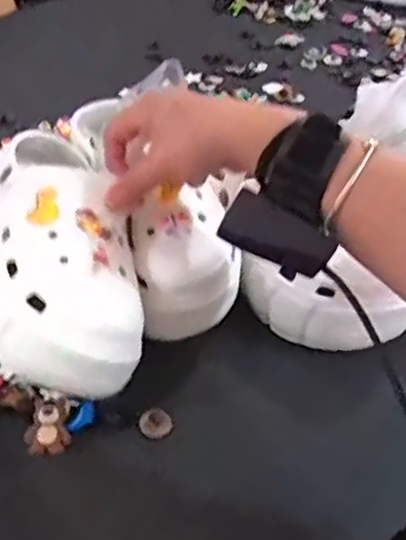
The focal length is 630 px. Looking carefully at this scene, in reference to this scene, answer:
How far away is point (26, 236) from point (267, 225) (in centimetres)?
16.8

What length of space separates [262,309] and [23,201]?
22.1cm

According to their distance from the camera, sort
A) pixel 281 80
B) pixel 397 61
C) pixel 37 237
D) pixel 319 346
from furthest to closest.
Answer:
pixel 397 61 → pixel 281 80 → pixel 319 346 → pixel 37 237

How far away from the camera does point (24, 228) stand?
1.453 feet

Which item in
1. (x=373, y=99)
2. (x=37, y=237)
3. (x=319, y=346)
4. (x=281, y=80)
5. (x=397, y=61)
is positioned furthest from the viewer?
(x=397, y=61)

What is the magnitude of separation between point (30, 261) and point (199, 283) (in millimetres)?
127

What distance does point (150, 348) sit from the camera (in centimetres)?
50.5

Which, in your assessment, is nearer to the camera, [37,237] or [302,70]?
[37,237]

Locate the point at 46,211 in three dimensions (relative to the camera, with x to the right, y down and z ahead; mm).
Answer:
(-112, -41, 448)

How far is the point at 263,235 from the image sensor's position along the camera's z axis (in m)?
0.402

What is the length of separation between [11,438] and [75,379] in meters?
0.089

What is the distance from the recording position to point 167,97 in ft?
1.418

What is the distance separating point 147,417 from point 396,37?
82.8cm

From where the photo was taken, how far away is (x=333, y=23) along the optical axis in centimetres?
109.0

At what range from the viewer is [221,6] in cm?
111.3

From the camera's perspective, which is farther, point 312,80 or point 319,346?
point 312,80

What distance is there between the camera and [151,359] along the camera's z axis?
0.503m

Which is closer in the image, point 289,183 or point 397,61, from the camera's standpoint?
point 289,183

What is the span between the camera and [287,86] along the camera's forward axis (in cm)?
88.7

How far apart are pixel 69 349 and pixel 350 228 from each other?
0.624 ft

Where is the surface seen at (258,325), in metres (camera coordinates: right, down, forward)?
(0.047, 0.049, 0.556)

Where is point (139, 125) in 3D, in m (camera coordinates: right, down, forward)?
(-0.046, -0.103, 0.460)

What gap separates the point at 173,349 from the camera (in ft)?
1.703
